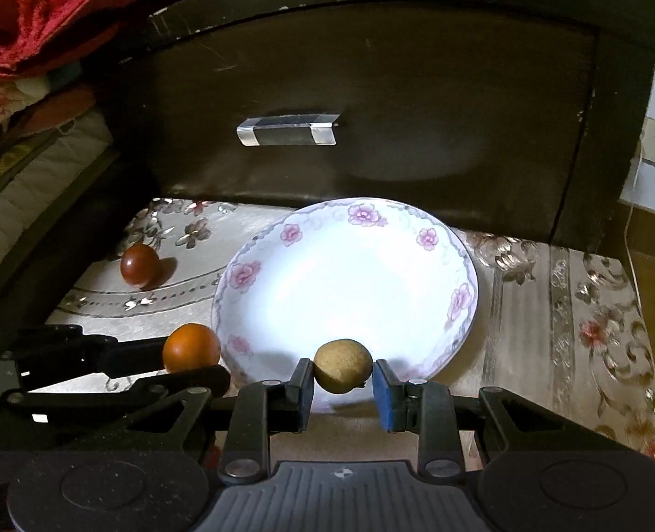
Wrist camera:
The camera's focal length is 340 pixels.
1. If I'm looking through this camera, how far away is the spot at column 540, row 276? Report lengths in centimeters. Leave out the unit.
23
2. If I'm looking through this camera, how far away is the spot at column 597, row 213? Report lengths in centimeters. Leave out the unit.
20
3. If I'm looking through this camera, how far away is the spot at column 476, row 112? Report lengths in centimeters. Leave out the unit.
20
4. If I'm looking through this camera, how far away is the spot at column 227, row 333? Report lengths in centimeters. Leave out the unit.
22
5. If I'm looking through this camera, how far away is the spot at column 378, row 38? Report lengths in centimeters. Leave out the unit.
19
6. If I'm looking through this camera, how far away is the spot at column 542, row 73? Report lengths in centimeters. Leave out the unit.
16
